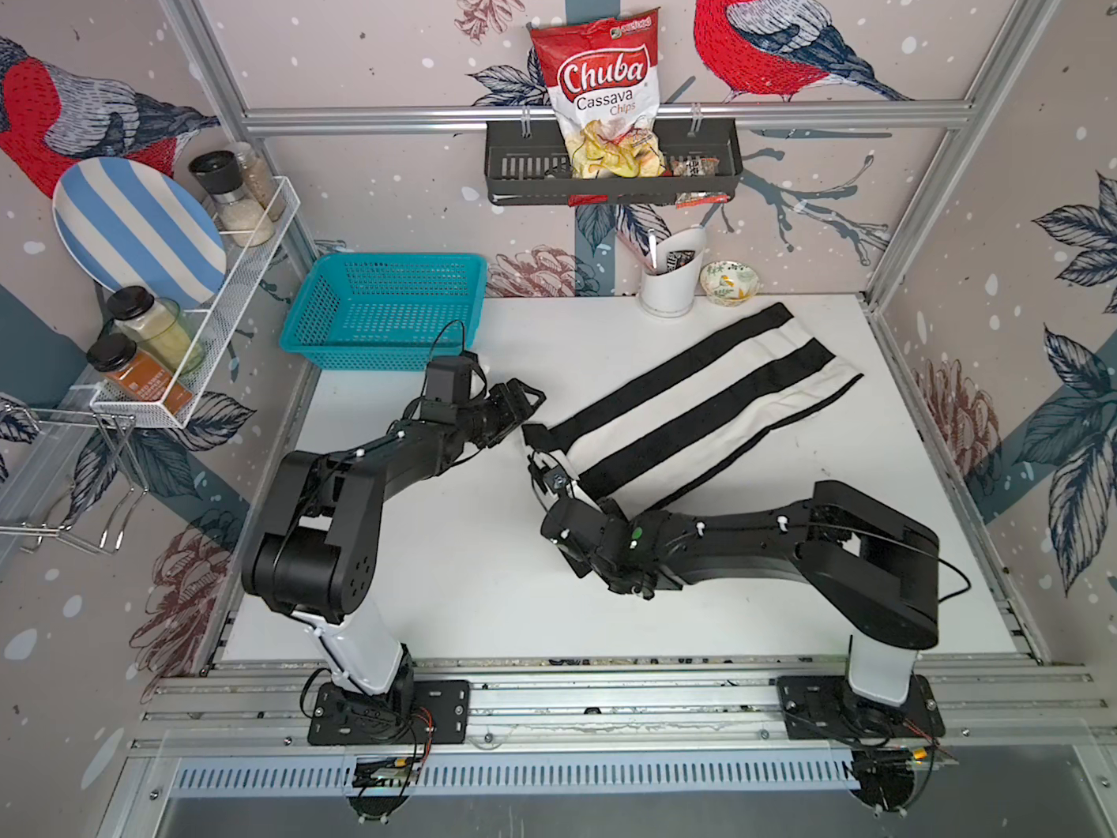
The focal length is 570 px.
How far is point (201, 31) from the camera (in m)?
0.832
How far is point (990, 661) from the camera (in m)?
0.817
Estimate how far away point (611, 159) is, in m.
0.876
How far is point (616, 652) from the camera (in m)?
0.795
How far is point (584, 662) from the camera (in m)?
0.809
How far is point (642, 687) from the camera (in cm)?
78.1
